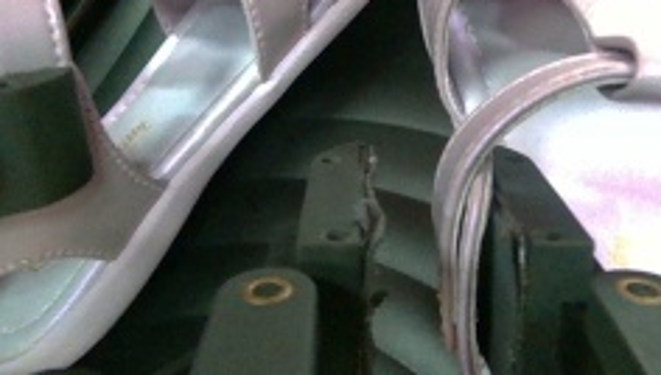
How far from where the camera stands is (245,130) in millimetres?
152

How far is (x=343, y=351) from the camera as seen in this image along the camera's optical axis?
0.076m

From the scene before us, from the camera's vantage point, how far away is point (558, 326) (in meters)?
0.077

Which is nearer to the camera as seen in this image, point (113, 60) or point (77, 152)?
point (77, 152)

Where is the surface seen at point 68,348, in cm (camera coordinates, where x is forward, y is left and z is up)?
(14.5, 6.0, -3.7)

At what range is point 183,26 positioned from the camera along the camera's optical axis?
7.12 inches

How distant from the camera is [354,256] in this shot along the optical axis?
0.245ft

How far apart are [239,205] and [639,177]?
10.2 cm

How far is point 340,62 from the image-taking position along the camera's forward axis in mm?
173

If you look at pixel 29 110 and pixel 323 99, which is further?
pixel 323 99

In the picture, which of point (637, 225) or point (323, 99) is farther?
point (323, 99)

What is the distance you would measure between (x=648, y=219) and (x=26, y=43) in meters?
0.120

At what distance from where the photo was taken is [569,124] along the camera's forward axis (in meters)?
0.126

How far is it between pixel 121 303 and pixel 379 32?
0.098m

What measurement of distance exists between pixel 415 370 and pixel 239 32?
0.323 feet

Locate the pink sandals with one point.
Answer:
(617, 104)

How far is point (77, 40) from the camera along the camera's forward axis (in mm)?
217

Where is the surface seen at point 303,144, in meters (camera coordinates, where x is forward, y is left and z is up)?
(0.169, 0.007, 0.012)
